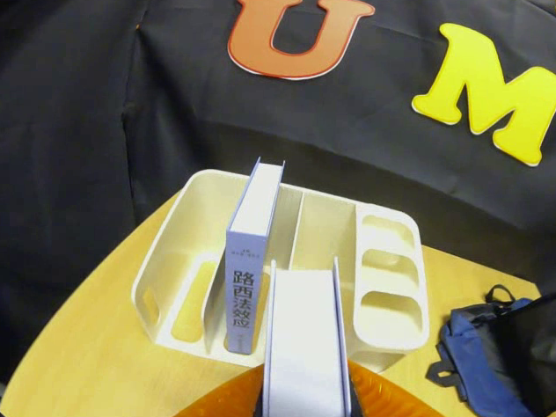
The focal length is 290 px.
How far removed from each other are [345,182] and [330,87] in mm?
258

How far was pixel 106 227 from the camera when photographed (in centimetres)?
79.5

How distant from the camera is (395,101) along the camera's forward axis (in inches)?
21.01

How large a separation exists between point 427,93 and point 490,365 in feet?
2.12

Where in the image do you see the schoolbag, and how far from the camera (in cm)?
(516, 362), 29.9 cm

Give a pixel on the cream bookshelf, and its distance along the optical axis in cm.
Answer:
(389, 283), 32.1 cm

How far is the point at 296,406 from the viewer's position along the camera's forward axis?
0.273ft

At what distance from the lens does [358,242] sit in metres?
0.36

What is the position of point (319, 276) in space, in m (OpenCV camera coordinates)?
(0.022, 0.041, 0.143)

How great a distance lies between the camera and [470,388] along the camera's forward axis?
0.28 meters

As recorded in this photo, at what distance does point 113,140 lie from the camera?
27.35 inches

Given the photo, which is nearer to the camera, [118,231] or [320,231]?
[320,231]

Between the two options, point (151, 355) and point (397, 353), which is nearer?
point (397, 353)

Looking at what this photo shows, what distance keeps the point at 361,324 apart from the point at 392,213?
0.680 feet

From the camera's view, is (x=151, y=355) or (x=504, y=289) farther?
(x=504, y=289)

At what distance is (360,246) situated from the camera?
357mm

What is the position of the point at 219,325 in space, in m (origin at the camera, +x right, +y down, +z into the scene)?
(-0.086, 0.182, 0.352)

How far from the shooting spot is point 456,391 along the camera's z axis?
0.30 metres

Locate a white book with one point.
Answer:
(305,406)

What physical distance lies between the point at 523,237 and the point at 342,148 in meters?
0.56
